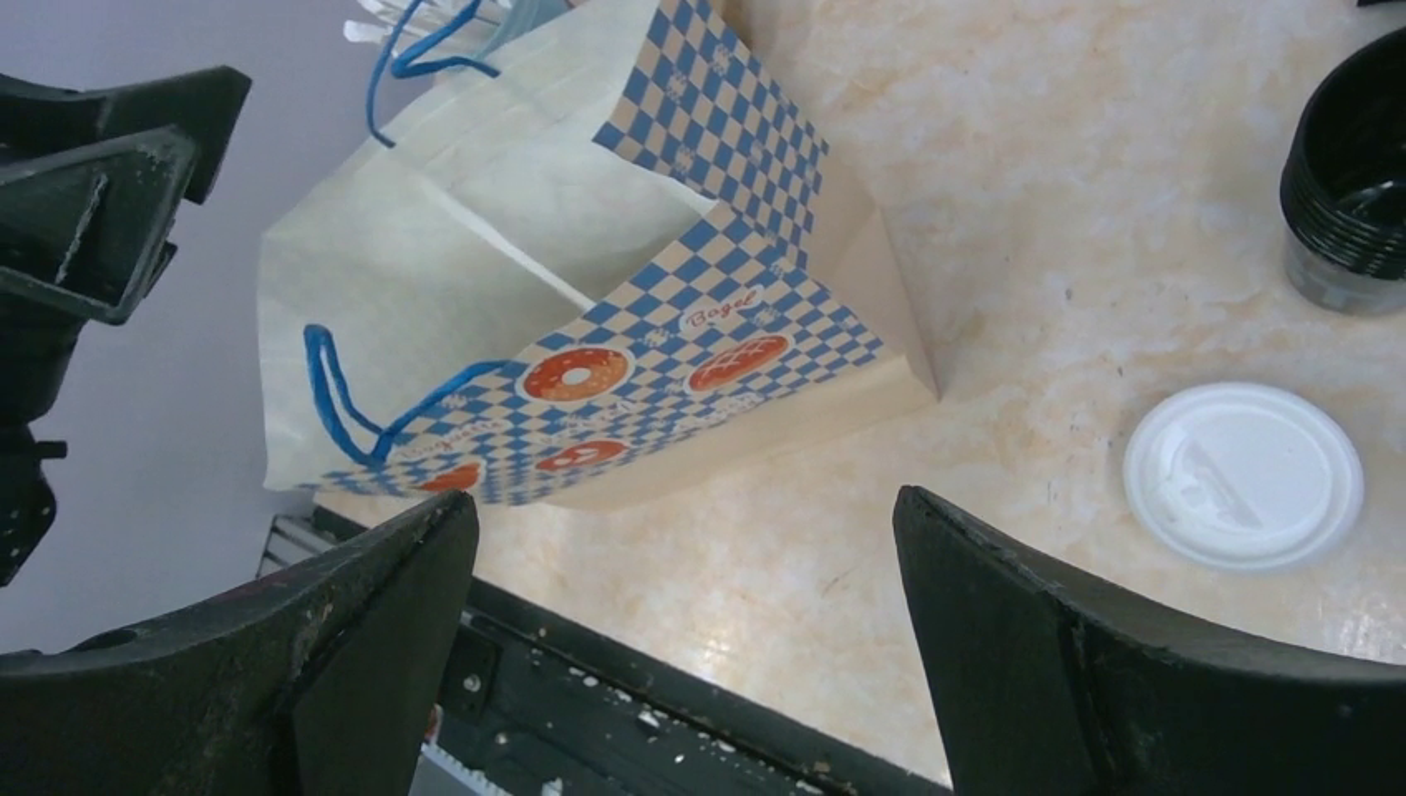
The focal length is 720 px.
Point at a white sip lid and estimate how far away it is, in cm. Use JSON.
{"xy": [1242, 468], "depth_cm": 34.5}
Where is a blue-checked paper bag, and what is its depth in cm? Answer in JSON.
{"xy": [745, 355], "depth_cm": 33.7}
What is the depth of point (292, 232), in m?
0.404
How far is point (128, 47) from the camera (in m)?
0.655
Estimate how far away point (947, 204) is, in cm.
48.7
